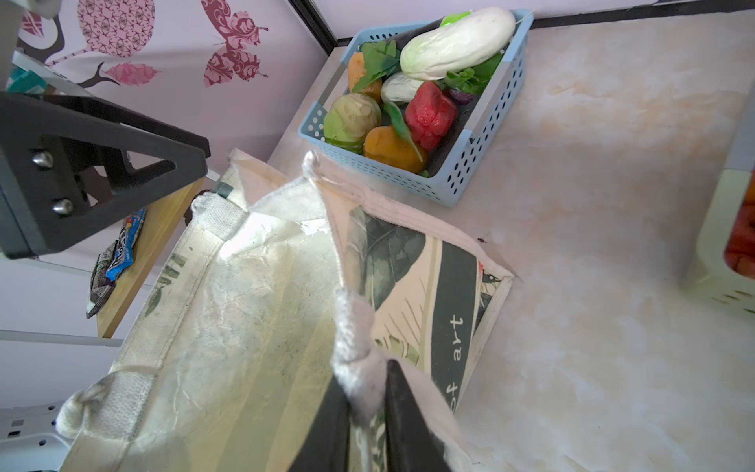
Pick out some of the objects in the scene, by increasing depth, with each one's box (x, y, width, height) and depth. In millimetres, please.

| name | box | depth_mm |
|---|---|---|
| white eggplant | [400, 7, 116, 74] | 289 |
| light blue plastic basket | [298, 9, 235, 198] | 295 |
| red bell pepper | [405, 81, 53, 70] | 311 |
| green cabbage | [323, 93, 58, 59] | 395 |
| white eggplant | [381, 72, 43, 32] | 395 |
| blue snack package | [105, 208, 41, 73] | 429 |

